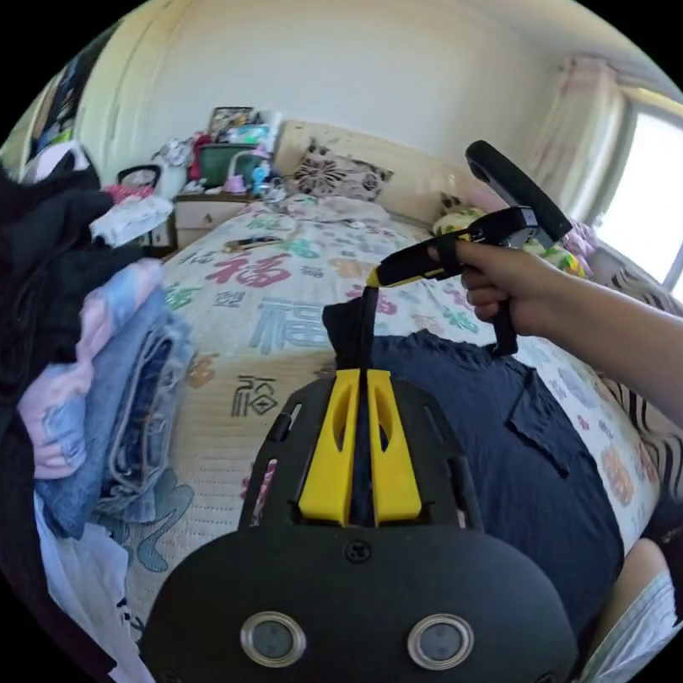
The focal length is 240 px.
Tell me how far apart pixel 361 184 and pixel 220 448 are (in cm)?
158.5

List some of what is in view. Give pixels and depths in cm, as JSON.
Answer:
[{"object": "pillow", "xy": [340, 176], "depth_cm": 127.6}, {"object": "bed", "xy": [243, 349], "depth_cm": 33.2}, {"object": "black t-shirt", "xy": [496, 459], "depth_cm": 25.3}]

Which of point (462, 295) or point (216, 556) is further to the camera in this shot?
point (462, 295)

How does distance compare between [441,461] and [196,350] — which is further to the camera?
[196,350]

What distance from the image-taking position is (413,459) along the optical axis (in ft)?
0.227

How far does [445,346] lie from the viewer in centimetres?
41.8

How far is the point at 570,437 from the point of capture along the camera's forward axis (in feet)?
0.953

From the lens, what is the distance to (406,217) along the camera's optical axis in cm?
164.0

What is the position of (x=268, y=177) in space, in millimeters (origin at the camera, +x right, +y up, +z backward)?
(-483, 1055, -1295)

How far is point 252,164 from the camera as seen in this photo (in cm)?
120.3

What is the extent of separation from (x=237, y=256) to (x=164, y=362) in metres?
0.470

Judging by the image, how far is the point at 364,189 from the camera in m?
1.351

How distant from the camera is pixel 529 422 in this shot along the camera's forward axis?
309mm

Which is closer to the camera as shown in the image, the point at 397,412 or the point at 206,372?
the point at 397,412

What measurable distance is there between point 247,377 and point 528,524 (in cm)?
41.8

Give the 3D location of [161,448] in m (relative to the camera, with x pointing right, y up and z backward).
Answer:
(-0.179, -0.097, -0.178)

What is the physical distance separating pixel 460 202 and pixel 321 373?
1756mm

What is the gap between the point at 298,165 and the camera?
4.105ft
